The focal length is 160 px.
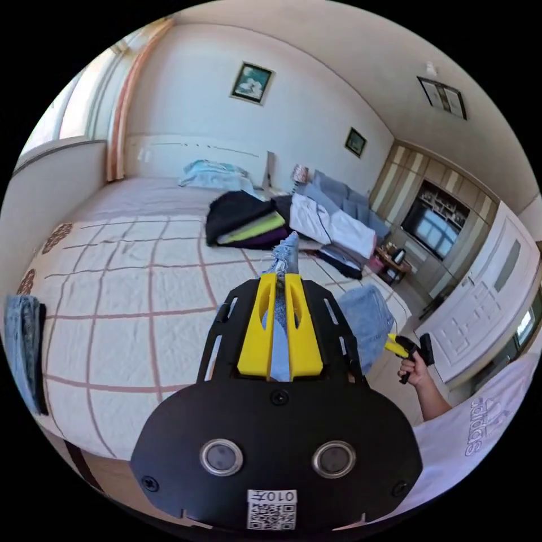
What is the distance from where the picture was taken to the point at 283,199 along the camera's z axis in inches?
33.26

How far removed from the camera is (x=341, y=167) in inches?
98.08

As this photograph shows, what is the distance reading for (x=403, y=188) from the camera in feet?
8.45

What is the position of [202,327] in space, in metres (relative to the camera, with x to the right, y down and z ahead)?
(-0.181, 0.132, 0.370)

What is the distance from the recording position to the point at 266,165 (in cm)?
194.9

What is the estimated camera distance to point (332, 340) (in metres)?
0.07

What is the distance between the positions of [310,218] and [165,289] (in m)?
0.72

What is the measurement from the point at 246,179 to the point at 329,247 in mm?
1423

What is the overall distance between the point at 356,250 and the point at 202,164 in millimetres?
1844

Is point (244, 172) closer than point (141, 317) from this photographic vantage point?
No

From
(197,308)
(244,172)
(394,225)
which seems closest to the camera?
(197,308)

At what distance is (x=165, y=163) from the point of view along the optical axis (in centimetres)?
132.1

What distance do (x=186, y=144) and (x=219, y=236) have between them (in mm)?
1745

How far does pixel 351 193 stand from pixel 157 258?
345.8cm

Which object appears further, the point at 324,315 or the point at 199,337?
the point at 199,337

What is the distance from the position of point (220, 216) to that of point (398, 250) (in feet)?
8.21

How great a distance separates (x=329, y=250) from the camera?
0.81m

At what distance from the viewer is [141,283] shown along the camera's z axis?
0.39 m

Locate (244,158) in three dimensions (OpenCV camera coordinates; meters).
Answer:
(-0.375, -1.579, 1.756)

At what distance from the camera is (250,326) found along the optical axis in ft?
0.27

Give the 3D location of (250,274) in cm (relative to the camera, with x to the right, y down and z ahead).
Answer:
(-8.4, -0.8, 59.0)

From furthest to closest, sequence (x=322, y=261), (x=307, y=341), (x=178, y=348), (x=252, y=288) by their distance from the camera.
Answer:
(x=322, y=261) → (x=178, y=348) → (x=252, y=288) → (x=307, y=341)

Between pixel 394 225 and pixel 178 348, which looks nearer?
pixel 178 348
